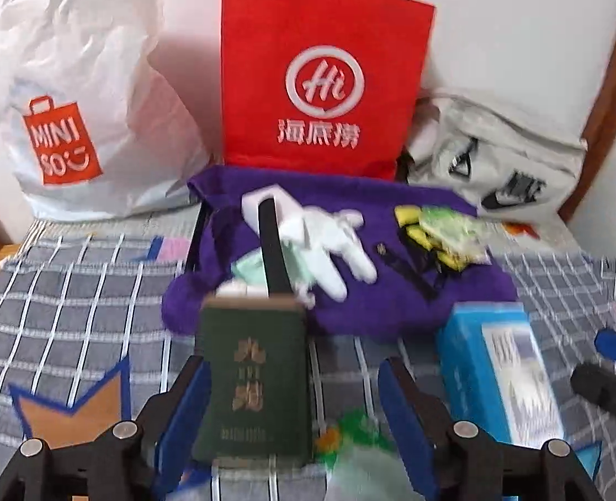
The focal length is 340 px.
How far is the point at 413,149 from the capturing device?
44.0 centimetres

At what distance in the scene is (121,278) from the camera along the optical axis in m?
0.311

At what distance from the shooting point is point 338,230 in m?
0.329

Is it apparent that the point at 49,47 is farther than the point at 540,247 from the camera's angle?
No

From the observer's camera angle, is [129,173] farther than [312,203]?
No

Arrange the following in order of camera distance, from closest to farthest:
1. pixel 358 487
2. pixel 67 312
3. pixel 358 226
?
pixel 358 487, pixel 67 312, pixel 358 226

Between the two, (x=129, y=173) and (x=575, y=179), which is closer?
(x=129, y=173)

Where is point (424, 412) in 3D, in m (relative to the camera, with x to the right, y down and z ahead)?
(0.032, 0.043, 0.080)

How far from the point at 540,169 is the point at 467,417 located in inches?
15.65

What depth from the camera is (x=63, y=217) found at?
344 millimetres

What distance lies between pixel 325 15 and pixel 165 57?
23.7cm

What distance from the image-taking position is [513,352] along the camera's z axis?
241 millimetres

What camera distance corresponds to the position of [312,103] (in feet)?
1.181

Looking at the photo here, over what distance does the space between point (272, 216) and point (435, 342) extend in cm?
20.5

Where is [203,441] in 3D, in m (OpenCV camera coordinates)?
(-0.060, 0.111, 0.169)

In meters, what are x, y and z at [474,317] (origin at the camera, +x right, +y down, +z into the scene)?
(0.144, 0.056, 0.264)

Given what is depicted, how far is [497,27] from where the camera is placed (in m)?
0.394

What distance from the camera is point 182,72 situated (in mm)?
407

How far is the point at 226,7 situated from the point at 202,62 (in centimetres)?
14.5

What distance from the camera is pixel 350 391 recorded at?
26.5cm

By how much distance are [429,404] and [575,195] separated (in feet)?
2.599

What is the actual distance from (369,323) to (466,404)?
0.361 ft

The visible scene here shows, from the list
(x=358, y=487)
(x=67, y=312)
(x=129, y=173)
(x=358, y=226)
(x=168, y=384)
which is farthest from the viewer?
(x=358, y=226)
